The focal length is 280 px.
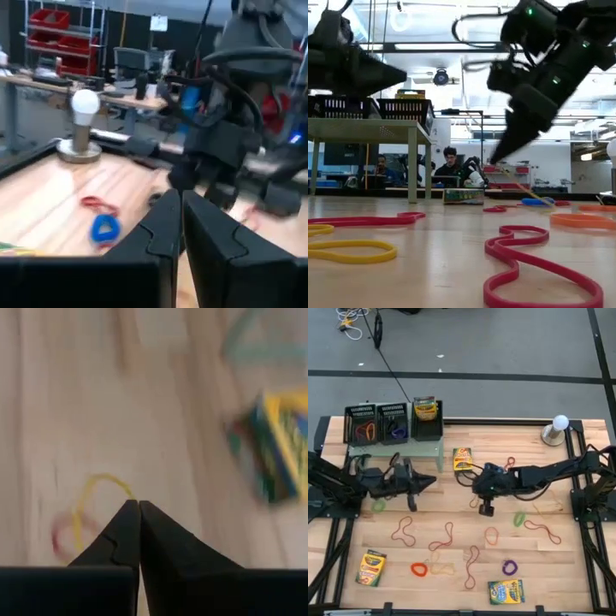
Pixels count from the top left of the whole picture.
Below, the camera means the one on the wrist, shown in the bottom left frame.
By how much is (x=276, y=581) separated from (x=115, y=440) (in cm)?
16.3

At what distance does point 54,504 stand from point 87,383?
0.301 feet

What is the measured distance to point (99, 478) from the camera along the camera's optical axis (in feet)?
0.588

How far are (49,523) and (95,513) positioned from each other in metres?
0.029

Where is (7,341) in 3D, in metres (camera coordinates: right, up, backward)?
(-0.111, 0.092, -0.198)

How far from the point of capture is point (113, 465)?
0.606ft

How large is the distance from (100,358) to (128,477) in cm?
9.7

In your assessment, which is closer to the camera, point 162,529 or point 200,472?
point 162,529

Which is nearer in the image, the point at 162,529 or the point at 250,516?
the point at 162,529

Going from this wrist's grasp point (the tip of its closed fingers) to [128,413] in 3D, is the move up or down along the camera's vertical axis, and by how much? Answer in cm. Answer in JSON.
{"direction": "up", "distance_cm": 5.4}

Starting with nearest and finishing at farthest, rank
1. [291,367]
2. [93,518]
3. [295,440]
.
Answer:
[93,518]
[295,440]
[291,367]

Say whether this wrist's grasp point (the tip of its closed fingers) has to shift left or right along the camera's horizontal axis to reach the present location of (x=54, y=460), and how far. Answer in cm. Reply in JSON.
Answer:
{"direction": "left", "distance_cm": 6.1}

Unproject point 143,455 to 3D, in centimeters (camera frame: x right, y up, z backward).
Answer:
(-0.8, 0.4, -19.2)

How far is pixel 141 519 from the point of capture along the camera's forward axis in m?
0.087

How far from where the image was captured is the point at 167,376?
8.60 inches

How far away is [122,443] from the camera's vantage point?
0.191 metres

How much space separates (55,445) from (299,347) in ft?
0.732

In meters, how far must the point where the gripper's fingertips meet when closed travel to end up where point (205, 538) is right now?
0.087

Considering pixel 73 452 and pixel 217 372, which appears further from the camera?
pixel 217 372

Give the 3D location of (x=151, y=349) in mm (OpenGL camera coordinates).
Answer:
(-2, 90, -224)

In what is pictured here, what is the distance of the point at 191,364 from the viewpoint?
22.8cm

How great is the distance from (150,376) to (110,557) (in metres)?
0.177

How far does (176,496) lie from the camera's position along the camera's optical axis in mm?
188

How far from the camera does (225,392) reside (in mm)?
225

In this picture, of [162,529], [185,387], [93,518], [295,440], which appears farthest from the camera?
[185,387]

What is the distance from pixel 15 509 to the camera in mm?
161

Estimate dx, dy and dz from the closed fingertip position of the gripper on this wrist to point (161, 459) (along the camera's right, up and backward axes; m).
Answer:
(0.009, 0.021, -0.084)
